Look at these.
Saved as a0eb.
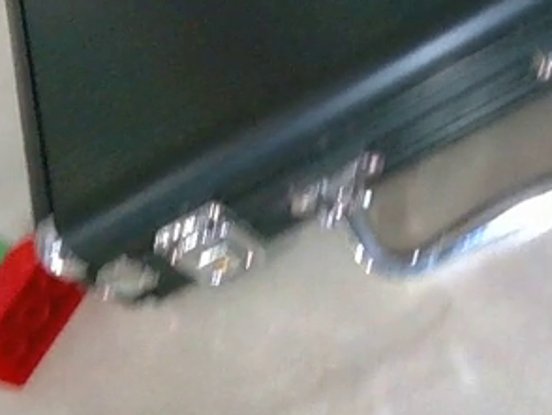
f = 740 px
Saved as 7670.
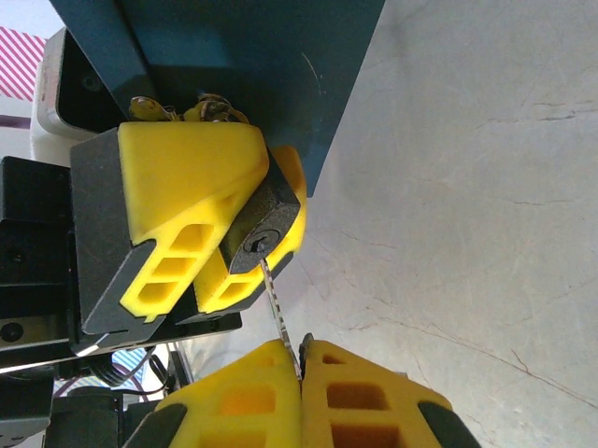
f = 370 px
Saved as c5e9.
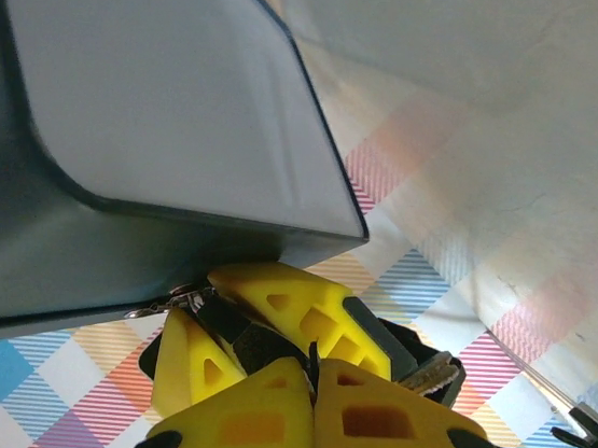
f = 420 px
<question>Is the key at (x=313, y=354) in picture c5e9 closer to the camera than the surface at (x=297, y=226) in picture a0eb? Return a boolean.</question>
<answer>True</answer>
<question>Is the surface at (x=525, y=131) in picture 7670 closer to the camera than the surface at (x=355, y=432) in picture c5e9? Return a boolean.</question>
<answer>False</answer>
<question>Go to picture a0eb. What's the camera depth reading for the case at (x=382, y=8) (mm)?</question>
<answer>Around 232mm.</answer>
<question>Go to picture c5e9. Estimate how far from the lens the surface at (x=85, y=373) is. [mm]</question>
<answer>Around 705mm.</answer>
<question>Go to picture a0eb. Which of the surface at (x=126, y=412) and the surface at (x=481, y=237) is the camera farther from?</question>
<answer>The surface at (x=126, y=412).</answer>
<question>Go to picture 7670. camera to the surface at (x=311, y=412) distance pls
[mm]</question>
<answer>Around 61mm.</answer>
